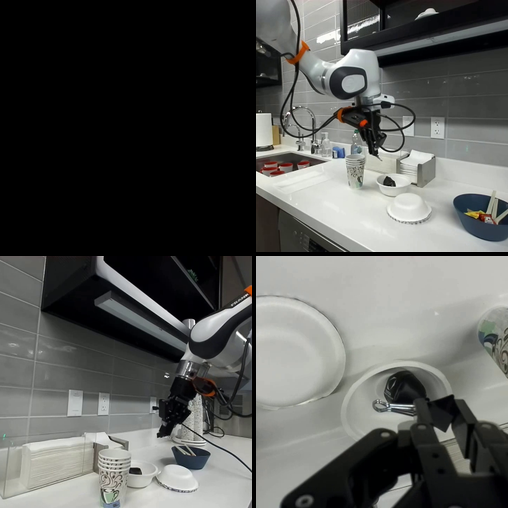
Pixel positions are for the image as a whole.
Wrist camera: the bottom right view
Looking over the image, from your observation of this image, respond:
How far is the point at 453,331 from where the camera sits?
1.136 feet

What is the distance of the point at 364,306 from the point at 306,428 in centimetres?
21.2

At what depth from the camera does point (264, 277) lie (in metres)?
0.275

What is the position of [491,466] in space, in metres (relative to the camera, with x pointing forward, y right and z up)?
(0.099, 0.043, -0.033)

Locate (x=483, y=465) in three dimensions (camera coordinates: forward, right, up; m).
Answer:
(0.110, 0.044, -0.036)

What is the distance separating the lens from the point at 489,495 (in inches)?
3.31

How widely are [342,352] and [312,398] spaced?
7.2 centimetres

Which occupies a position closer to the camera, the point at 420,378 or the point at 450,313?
the point at 450,313

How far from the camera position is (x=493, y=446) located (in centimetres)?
10.2

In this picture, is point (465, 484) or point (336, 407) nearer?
point (465, 484)

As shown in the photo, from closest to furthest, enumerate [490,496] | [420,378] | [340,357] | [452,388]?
[490,496]
[340,357]
[420,378]
[452,388]

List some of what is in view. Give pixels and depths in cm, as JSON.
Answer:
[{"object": "white bowl", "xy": [358, 403], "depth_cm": 37.4}]

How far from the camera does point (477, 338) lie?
1.172ft

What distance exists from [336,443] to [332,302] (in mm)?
239

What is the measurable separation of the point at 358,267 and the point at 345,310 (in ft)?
0.163

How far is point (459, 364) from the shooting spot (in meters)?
0.381

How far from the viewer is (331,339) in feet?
1.022

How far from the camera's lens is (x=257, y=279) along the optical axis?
27.5 cm
